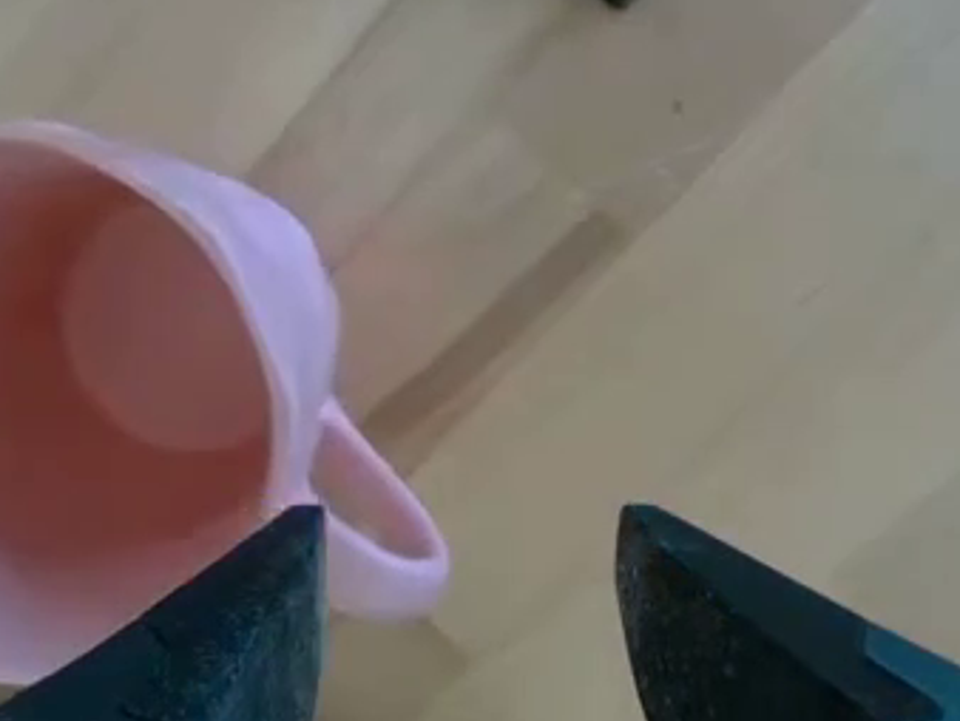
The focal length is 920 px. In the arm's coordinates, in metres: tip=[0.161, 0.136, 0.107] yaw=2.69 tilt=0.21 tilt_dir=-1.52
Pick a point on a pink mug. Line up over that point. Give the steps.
Pink mug: at (21, 398)
Where the gripper would land: (477, 378)
Offset right in the picture ≈ -0.100 m
Offset up in the picture ≈ 0.000 m
Picture right, in the arm's axes = (cos(yaw), sin(yaw)) = (cos(2.69), sin(2.69)) = (-0.900, 0.436)
Picture up, in the arm's axes = (-sin(yaw), cos(yaw)) = (-0.436, -0.900)
Move = offset right × picture right + offset up × picture up = -0.100 × (-0.900, 0.436) + 0.000 × (-0.436, -0.900) = (0.090, -0.044) m
Target = tip + move = (0.161, 0.136) + (0.090, -0.044) = (0.251, 0.092) m
Length of the move = √(0.090² + (-0.044)²) = 0.100 m
Already lined up (within 0.02 m)? 0.100 ≥ 0.02, so no
